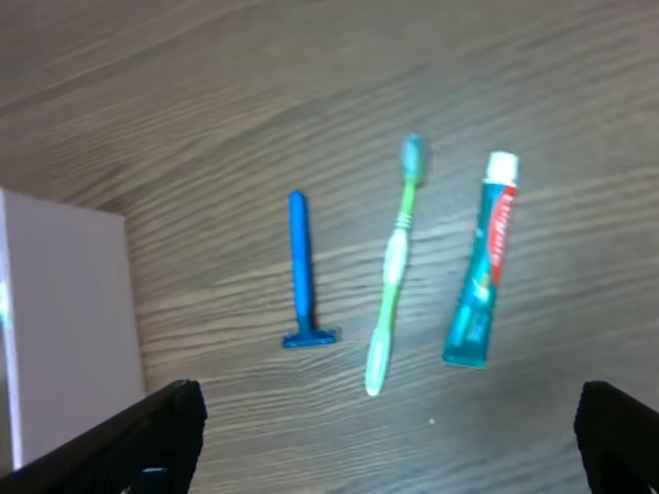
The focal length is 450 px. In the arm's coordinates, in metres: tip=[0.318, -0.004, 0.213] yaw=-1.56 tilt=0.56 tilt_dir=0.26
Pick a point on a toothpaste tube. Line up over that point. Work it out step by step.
Toothpaste tube: at (464, 351)
Going straight down, the gripper lands at: (434, 330)
Gap right in the picture ≈ 0.021 m
Gap up in the picture ≈ -0.013 m
Picture right, in the arm's axes = (cos(yaw), sin(yaw)) = (cos(-1.56), sin(-1.56)) = (0.011, -1.000)
Picture up, in the arm's axes = (-sin(yaw), cos(yaw)) = (1.000, 0.011)
Move = gap right × picture right + gap up × picture up = 0.021 × (0.011, -1.000) + (-0.013) × (1.000, 0.011) = (-0.013, -0.021) m
New position = tip + move = (0.318, -0.004) + (-0.013, -0.021) = (0.305, -0.025) m
Distance to move = √((-0.013)² + (-0.021)²) = 0.025 m
Lined up to begin with (within 0.02 m)? 0.025 ≥ 0.02, so no
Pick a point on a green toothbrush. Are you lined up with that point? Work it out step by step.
Green toothbrush: at (412, 158)
Going straight down, the gripper lands at: (434, 330)
Gap right in the picture ≈ -0.014 m
Gap up in the picture ≈ 0.121 m
Picture right, in the arm's axes = (cos(yaw), sin(yaw)) = (cos(-1.56), sin(-1.56)) = (0.011, -1.000)
Picture up, in the arm's axes = (-sin(yaw), cos(yaw)) = (1.000, 0.011)
Move = gap right × picture right + gap up × picture up = -0.014 × (0.011, -1.000) + 0.121 × (1.000, 0.011) = (0.121, 0.015) m
New position = tip + move = (0.318, -0.004) + (0.121, 0.015) = (0.439, 0.011) m
Distance to move = √(0.121² + 0.015²) = 0.122 m
Lined up (within 0.02 m)? 0.122 ≥ 0.02, so no
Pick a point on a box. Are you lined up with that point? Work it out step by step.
Box: at (44, 247)
Going straight down, the gripper lands at: (434, 330)
Gap right in the picture ≈ -0.250 m
Gap up in the picture ≈ 0.055 m
Picture right, in the arm's axes = (cos(yaw), sin(yaw)) = (cos(-1.56), sin(-1.56)) = (0.011, -1.000)
Picture up, in the arm's axes = (-sin(yaw), cos(yaw)) = (1.000, 0.011)
Move = gap right × picture right + gap up × picture up = -0.250 × (0.011, -1.000) + 0.055 × (1.000, 0.011) = (0.052, 0.251) m
New position = tip + move = (0.318, -0.004) + (0.052, 0.251) = (0.370, 0.247) m
Distance to move = √(0.052² + 0.251²) = 0.256 m
Lined up (within 0.02 m)? 0.256 ≥ 0.02, so no
